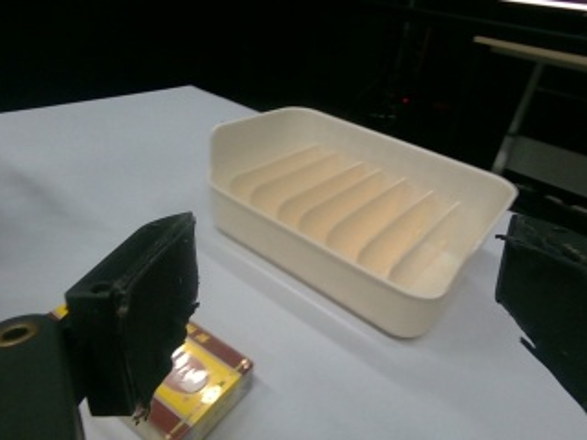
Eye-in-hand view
Find the depth of the box seen at (197, 380). Use cm. A rough figure will do. Just the number.

22

how far past the spot at (545, 387) is the spot at (586, 164), depth-wise
Use cm. A rough figure will do. Just the number.

125

How far from the camera would you say the spot at (459, 110) is, in cm? A rough figure will do. Just the number.

165

What's the camera depth reading for the spot at (120, 90), in cm? A rough figure will do. Just the number.

133

Report the depth value at the spot at (331, 87). Use cm. A rough figure will do. Just the number.

175

What's the distance between the box seen at (197, 380) and the spot at (459, 110), in cm? A rough figure will do. Just the number.

171

